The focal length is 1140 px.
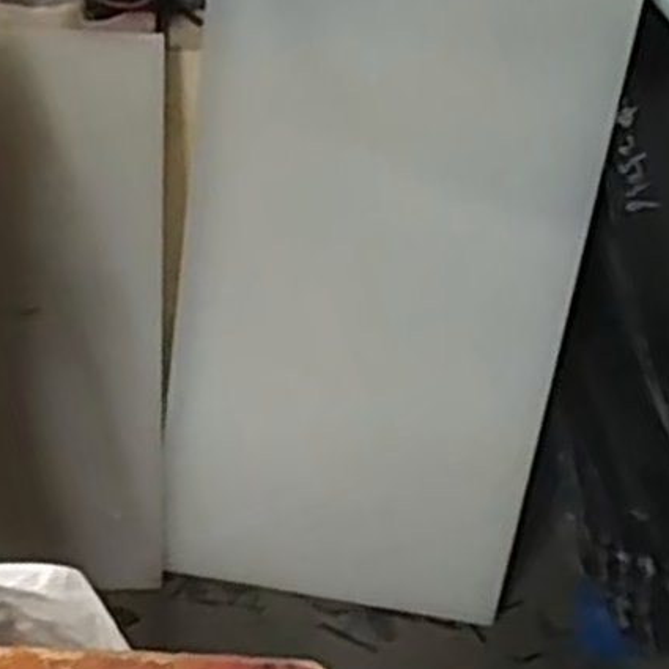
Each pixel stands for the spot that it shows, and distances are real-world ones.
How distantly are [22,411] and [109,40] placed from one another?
518 mm

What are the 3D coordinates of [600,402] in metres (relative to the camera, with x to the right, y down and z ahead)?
(0.324, 0.083, 1.429)

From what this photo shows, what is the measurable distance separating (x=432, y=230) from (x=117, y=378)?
0.459m

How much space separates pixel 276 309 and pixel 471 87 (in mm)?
374

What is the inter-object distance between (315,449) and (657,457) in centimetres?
45.3

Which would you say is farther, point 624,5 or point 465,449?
point 465,449

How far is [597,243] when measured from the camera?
1.416m

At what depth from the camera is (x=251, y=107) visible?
141.5cm

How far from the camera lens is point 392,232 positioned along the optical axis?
147.1 cm

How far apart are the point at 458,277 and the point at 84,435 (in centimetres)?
54.5

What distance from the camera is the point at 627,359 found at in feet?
4.500

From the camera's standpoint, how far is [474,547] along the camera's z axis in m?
1.586

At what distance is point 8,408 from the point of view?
1.513 m

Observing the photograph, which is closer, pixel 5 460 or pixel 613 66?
pixel 613 66

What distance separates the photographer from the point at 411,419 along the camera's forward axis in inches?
61.26

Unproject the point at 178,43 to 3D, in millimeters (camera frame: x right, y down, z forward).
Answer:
(-195, -364, 1416)

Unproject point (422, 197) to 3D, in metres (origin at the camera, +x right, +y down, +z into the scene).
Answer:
(0.111, -0.173, 1.457)

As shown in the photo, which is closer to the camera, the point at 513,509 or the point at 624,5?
the point at 624,5

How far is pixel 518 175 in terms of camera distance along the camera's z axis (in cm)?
143.7

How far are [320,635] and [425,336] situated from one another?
1.348ft

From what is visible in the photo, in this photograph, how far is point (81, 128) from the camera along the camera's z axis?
4.471 feet
